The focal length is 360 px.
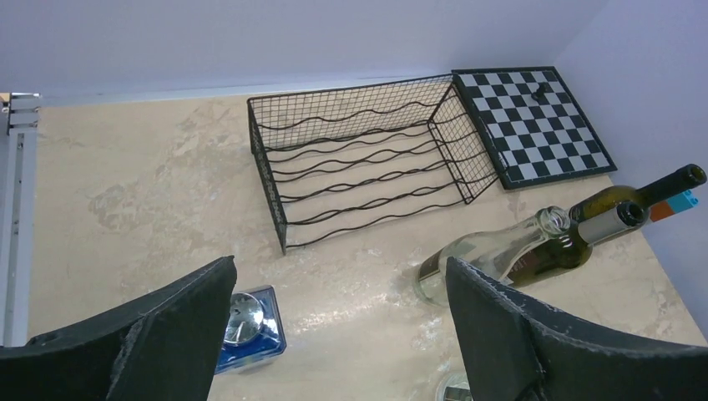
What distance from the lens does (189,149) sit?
0.619m

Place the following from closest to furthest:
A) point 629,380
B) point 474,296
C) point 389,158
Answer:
point 629,380 → point 474,296 → point 389,158

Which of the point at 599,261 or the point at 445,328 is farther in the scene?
the point at 599,261

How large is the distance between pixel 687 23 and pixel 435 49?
47.0 cm

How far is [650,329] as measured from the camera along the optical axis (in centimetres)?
68.5

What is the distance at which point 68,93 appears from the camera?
60.9 centimetres

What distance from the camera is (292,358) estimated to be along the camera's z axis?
0.519m

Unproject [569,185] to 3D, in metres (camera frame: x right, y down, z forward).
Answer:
(0.466, -0.039, 0.790)

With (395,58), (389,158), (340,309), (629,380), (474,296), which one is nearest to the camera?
(629,380)

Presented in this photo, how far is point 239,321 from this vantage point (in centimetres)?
24.2

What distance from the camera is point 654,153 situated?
75.8 centimetres

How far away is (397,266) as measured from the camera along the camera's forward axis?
0.617 metres

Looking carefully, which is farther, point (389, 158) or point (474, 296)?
point (389, 158)

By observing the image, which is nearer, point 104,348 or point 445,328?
point 104,348

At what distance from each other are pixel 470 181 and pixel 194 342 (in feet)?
2.246

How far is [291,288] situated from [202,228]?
17.1cm

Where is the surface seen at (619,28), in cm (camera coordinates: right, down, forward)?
(57.4, -38.7, 78.5)

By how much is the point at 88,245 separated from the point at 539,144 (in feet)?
2.842

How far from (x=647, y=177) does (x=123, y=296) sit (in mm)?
1020

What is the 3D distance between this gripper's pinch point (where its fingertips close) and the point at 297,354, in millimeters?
432

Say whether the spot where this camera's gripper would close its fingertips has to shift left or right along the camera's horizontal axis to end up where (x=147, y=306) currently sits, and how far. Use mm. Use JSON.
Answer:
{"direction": "left", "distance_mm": 47}

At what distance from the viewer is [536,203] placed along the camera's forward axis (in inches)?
29.43

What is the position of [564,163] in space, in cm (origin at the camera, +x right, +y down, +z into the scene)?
(45.4, -8.9, 78.9)

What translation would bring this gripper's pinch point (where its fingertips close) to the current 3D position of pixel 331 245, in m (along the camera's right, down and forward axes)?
(-0.040, 0.046, 0.457)

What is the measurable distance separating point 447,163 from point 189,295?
67.9 cm

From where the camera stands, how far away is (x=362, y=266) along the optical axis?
604 mm

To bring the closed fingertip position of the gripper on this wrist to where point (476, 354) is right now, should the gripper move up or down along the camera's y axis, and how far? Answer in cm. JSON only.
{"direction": "down", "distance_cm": 2.2}
